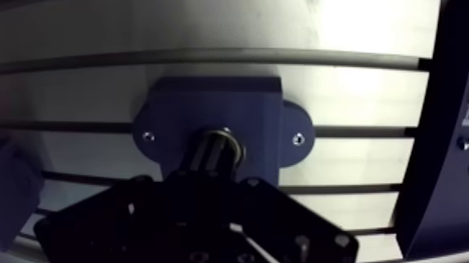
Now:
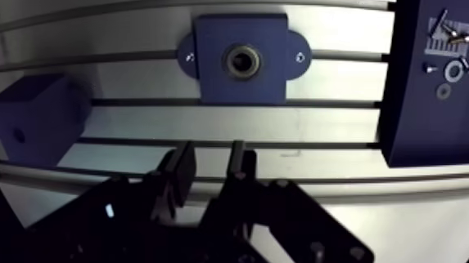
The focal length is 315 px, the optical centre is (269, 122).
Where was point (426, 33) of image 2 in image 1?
[468, 100]
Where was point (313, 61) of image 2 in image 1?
[316, 140]
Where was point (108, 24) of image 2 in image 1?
[48, 84]
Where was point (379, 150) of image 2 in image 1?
[393, 235]
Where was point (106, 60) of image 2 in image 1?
[52, 128]
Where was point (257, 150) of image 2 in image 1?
hidden
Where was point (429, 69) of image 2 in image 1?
[466, 145]
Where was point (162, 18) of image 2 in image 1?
[110, 80]
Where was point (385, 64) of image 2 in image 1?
[411, 140]
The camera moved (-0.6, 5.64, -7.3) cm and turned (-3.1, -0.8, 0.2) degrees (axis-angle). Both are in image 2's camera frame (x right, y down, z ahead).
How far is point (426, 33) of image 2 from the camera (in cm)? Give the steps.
In image 1: (468, 100)
Lens distortion: too large to triangulate
Depth ≈ 25.5 cm
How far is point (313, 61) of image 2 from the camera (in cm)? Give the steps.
In image 1: (316, 140)
Lens distortion: small
With the camera's turn undone = (316, 140) rotated by (3.1, 0.8, -0.2) degrees = (320, 123)
Parallax in y = 123 − 61 = 62 px
Pixels from centre = 123 − 122 = 1 px
Depth = (focal length × move down − pixels from centre × move ahead) / parallax = (315 × 5.64 − 1 × (-7.3)) / 62 = (1776.6 − (-7.3)) / 62 = 1783.9 / 62 = 28.8 cm
